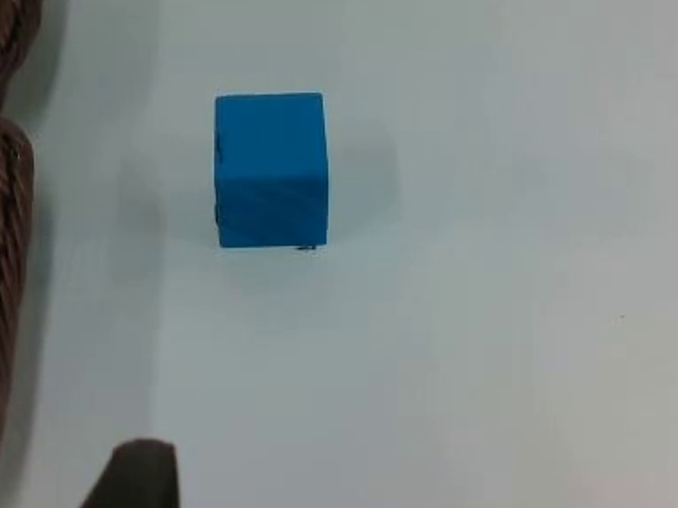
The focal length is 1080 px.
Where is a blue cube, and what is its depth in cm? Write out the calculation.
Position in the image: (272, 168)
Opposite edges: (271, 95), (271, 245)
Apparent size = 245 - 95 = 150 px
Physical size ≈ 6.6 cm
Depth = focal length · physical size / apparent size = 1080 · 6.6 / 150 = 47.5 cm
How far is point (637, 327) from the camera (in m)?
0.447
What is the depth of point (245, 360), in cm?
44.8
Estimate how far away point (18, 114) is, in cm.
55.3
